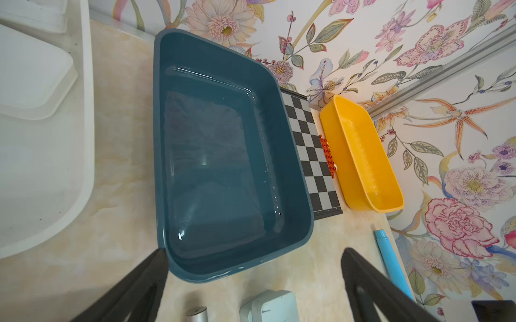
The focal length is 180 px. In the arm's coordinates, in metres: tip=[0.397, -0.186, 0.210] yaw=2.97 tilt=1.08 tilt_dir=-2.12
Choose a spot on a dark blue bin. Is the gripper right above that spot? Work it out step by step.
Dark blue bin: pixel (235, 215)
Where the gripper would land: (175, 260)
Gap right in the picture ≈ 0.088 m
Gap up in the picture ≈ 0.063 m
Picture right, in the arm's axes = (cos(yaw), sin(yaw)) = (cos(2.97), sin(2.97)) = (-0.985, 0.171)
Picture up, in the arm's axes = (-sin(yaw), cos(yaw)) = (-0.171, -0.985)
Move = gap right * picture right + gap up * picture up = 0.088 * (-0.985, 0.171) + 0.063 * (-0.171, -0.985) = (-0.097, -0.047) m
Goal = tip + move = (0.397, -0.186) + (-0.097, -0.047) = (0.300, -0.233) m
Length of the move = sqrt((-0.097)^2 + (-0.047)^2) = 0.108 m
Lined up (within 0.02 m)? 0.108 >= 0.02, so no
